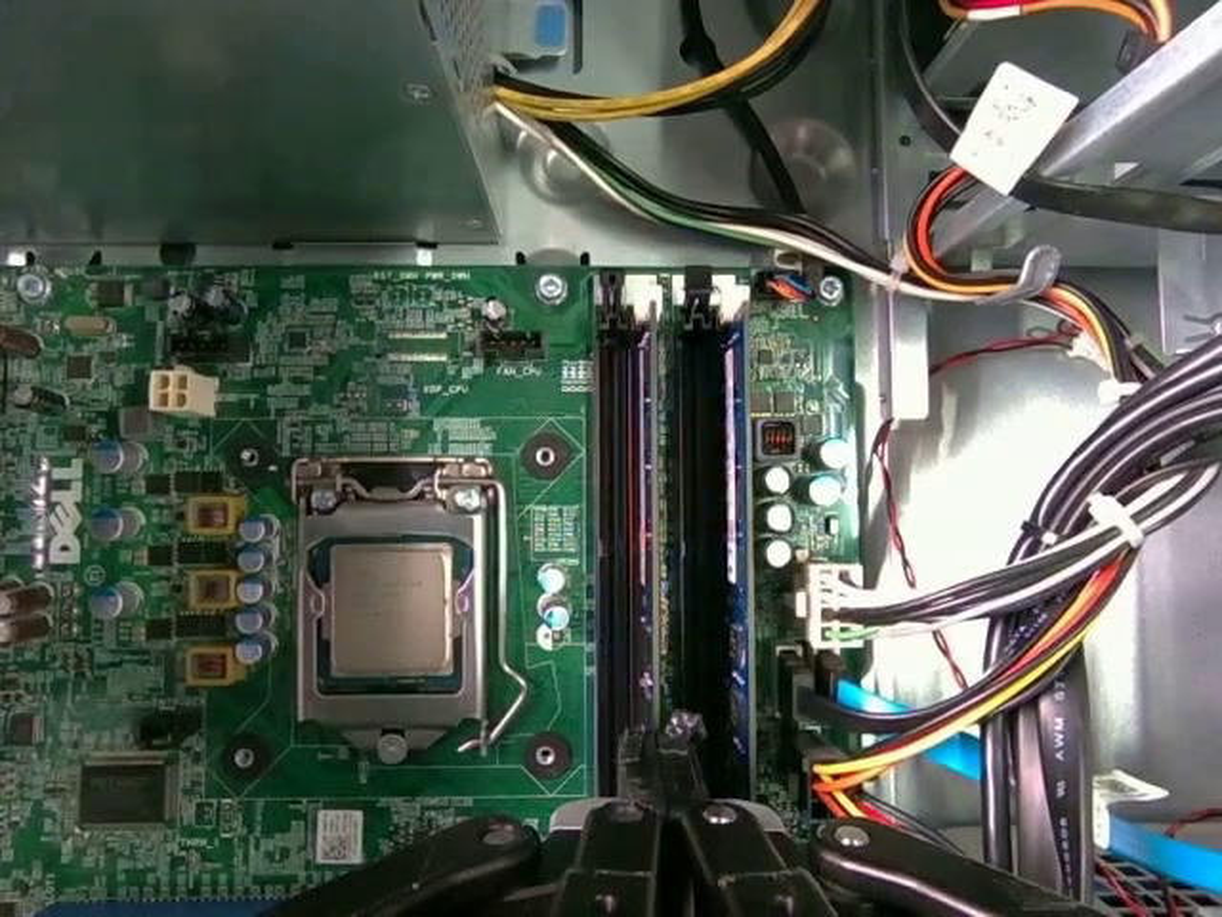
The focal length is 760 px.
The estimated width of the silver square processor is 3cm.
